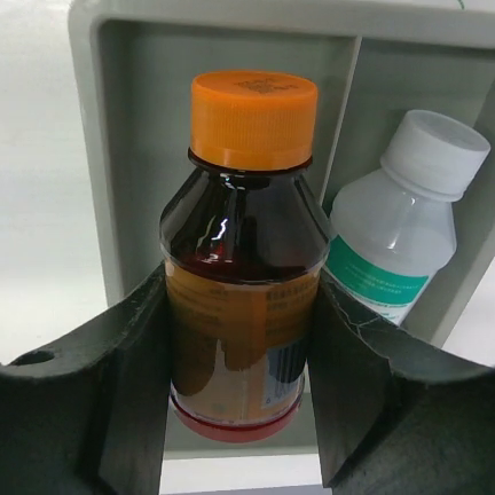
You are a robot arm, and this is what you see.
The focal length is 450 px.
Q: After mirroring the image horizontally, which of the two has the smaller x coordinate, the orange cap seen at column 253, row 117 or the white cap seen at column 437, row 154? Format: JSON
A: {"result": "the white cap"}
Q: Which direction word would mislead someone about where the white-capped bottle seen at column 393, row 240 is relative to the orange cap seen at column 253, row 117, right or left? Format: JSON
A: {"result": "left"}
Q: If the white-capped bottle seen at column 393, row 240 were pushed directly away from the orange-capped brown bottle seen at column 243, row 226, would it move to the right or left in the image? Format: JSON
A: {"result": "right"}
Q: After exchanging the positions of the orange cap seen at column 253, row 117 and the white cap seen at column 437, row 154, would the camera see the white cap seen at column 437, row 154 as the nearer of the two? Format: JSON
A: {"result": "yes"}
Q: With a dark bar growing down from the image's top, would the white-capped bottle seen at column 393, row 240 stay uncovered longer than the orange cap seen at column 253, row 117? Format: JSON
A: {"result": "yes"}
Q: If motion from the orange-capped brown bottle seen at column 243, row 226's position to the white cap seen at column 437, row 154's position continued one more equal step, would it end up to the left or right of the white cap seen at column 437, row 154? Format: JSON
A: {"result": "right"}
